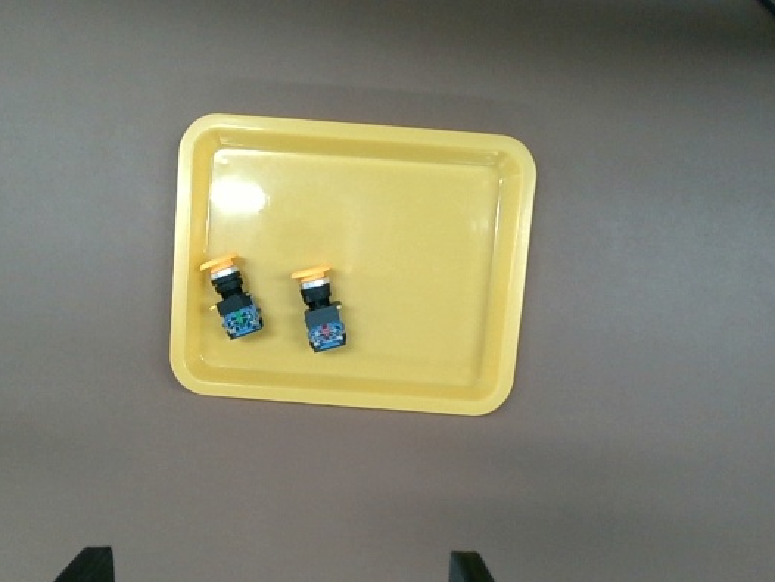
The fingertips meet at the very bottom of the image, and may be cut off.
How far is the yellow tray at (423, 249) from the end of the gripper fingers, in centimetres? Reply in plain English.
Distance from the fingertips to the yellow tray at (423, 249): 44.8 cm.

